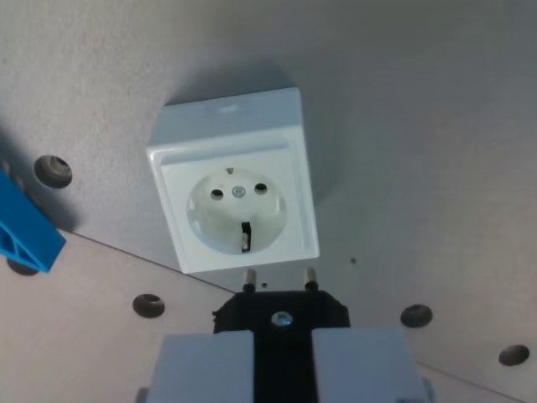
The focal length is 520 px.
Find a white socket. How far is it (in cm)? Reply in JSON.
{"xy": [228, 159], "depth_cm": 19.3}
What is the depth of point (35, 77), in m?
0.23
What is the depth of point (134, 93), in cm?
22.9
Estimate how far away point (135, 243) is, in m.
0.27
